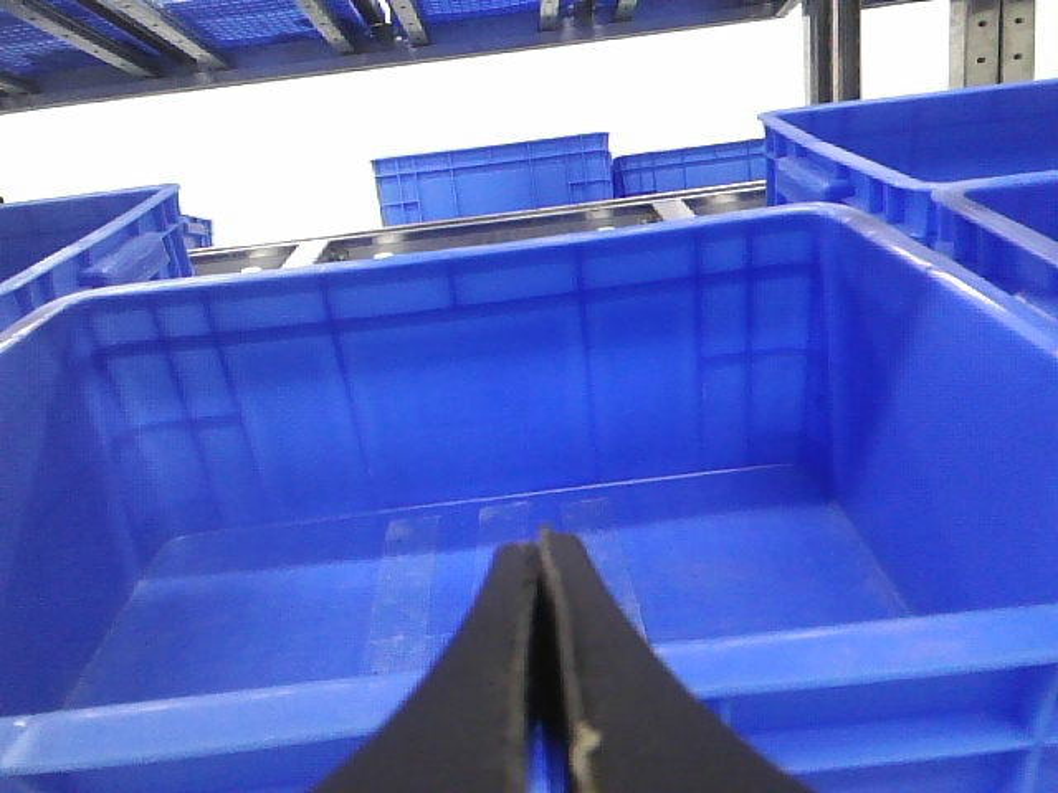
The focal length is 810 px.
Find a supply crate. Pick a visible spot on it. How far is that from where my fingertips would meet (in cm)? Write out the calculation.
Where the fingertips would meet: pixel (540, 599), depth: about 11.7 cm
Supply crate: pixel (534, 174), depth: about 136.7 cm
Forward = object depth - fingertip depth = 136.7 - 11.7 = 125.0 cm
Right of the fingertips: about -0.2 cm
Down from the fingertips: about -37.8 cm
Total distance = sqrt(forward^2 + right^2 + down^2) = sqrt(125.0^2 + (-0.2)^2 + (-37.8)^2) = 130.6 cm
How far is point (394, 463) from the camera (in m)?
0.481
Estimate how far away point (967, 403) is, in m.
0.311
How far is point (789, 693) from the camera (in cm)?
17.4
